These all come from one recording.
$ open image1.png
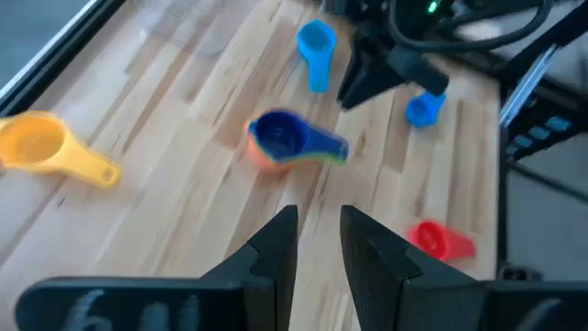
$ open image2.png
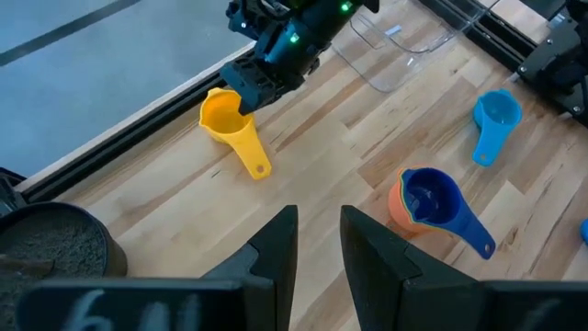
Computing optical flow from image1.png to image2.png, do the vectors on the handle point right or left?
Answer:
right
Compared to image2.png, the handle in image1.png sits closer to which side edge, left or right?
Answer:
left
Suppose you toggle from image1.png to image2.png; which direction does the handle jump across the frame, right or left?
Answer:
right
